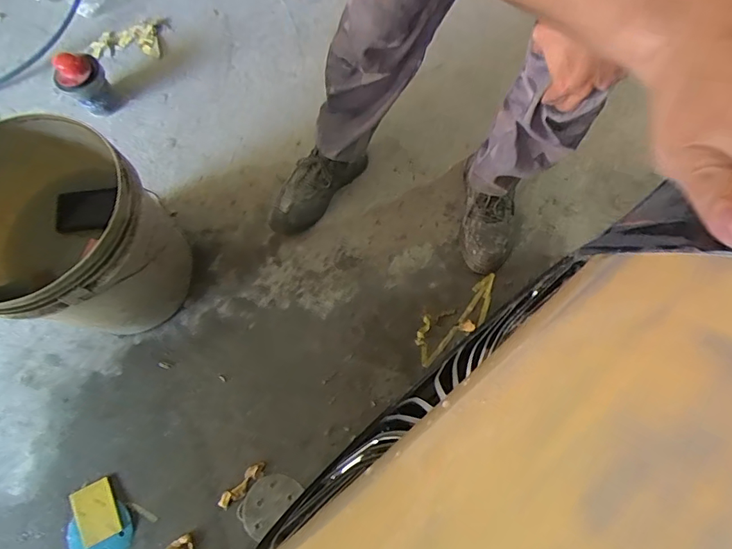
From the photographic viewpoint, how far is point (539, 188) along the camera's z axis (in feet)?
3.370

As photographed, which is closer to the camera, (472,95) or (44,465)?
(44,465)

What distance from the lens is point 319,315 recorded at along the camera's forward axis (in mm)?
951

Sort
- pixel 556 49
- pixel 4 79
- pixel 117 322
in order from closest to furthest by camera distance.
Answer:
pixel 556 49
pixel 117 322
pixel 4 79

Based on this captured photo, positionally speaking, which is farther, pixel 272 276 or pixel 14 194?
pixel 272 276

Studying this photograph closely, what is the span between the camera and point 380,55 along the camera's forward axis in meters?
0.660

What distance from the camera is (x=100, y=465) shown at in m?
0.872

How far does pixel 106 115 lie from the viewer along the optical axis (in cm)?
107.0

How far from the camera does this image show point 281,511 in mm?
858

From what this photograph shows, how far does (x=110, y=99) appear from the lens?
100.4 cm

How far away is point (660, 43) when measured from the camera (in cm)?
22.9

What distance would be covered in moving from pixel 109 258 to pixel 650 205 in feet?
2.141

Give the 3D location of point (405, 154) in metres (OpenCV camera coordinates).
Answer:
(0.087, -0.266, 1.054)

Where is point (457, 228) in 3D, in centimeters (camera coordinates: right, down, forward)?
(19.1, -9.7, 99.8)

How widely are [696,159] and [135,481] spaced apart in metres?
0.974

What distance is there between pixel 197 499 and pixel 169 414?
0.163m

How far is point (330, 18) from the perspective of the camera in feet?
3.773

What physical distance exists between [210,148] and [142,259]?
16.75 inches

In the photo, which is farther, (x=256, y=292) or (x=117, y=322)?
(x=256, y=292)

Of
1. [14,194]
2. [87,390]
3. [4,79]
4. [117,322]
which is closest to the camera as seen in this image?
[14,194]

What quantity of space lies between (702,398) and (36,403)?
1066 mm

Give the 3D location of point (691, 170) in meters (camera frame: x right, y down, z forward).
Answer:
(0.130, -0.041, 0.194)

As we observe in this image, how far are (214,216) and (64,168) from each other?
0.311m
